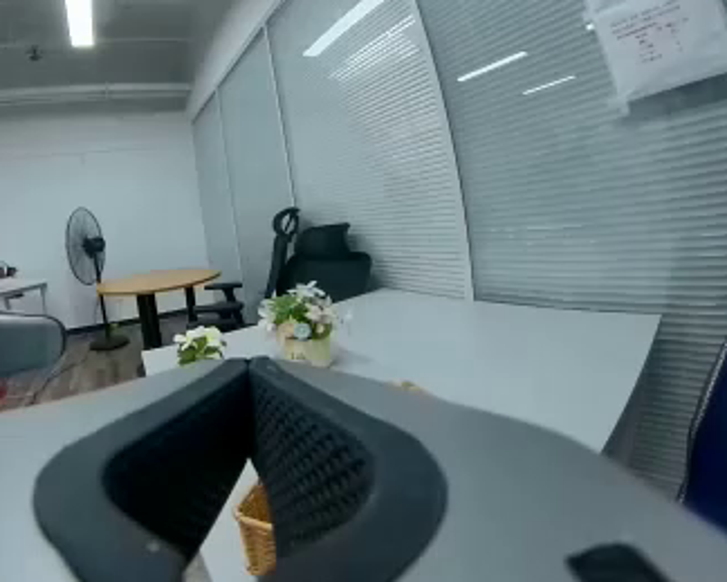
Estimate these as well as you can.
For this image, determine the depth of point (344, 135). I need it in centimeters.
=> approximately 147.9 centimeters
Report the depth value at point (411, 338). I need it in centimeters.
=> approximately 97.6 centimeters
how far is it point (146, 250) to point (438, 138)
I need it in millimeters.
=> approximately 3452 millimeters
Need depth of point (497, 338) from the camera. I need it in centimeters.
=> approximately 90.3 centimeters
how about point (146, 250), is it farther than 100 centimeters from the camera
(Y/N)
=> Y
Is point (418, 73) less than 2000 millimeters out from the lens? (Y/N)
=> Y
